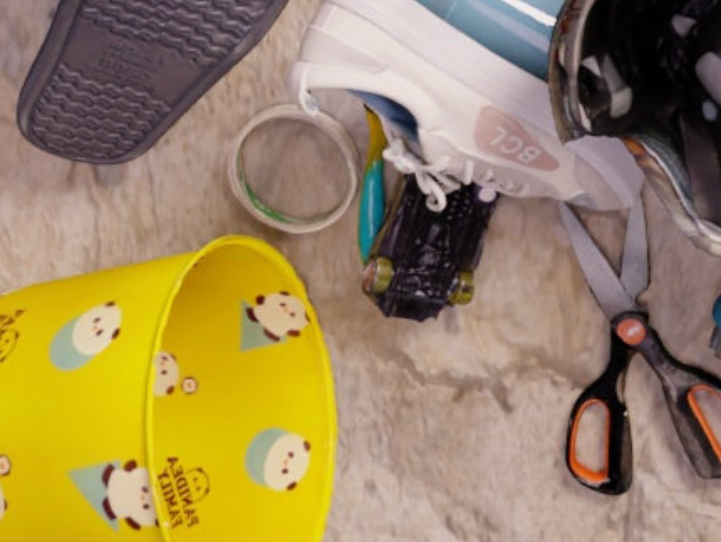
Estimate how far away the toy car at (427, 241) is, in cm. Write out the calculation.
Endpoints: (462, 185), (427, 320)
True span ≈ 8.9 cm
Apparent span = √((462 − 427)² + (320 − 185)²) = 139 px
Focal length ≈ 1540 px
Depth = focal length × true span ÷ apparent span = 1540 × 8.9 ÷ 139 = 98.6 cm
